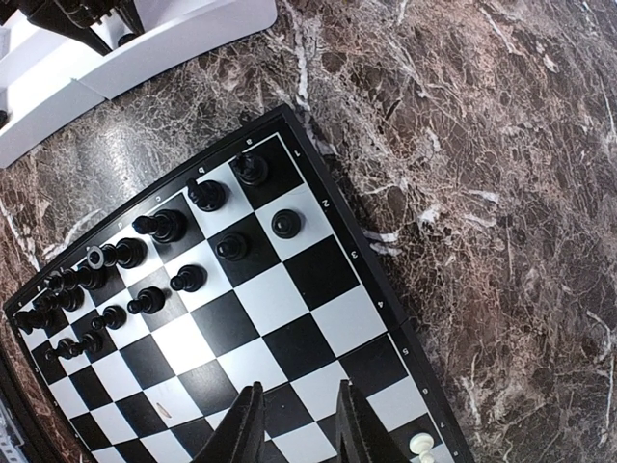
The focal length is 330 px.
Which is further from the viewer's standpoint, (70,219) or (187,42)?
(70,219)

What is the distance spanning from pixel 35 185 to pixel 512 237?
35.8 cm

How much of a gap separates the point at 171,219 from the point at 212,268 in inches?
1.44

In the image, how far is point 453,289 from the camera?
0.623 feet

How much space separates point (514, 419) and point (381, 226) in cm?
18.6

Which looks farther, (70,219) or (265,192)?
(70,219)

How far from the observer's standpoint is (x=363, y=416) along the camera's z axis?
0.072 metres

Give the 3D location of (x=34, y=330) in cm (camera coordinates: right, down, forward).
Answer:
(-20.7, 7.7, 19.2)

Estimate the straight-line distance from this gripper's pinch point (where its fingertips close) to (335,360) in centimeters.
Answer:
9.0

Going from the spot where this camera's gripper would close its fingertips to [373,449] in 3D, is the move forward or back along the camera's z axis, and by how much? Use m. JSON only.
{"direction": "back", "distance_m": 0.034}

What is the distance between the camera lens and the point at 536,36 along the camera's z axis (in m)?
0.181

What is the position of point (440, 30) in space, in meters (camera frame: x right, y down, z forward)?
(0.098, -0.141, 0.187)

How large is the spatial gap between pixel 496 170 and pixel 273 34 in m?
0.172

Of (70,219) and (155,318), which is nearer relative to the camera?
(155,318)

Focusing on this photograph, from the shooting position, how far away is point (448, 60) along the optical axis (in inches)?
7.37

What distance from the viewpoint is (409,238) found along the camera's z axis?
0.191 metres

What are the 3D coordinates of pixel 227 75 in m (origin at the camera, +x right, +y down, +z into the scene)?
(-0.048, -0.102, 0.197)

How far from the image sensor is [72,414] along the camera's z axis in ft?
0.629

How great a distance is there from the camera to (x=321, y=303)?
0.178 metres

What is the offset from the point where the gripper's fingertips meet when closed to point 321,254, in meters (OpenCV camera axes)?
(0.011, -0.040, 0.085)

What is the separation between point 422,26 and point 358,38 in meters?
0.049

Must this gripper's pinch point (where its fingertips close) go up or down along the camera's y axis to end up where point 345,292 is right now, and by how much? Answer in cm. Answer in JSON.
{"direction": "up", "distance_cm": 1.9}

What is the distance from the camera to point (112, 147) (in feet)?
0.664

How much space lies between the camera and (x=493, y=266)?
188 mm

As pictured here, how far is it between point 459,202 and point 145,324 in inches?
8.25
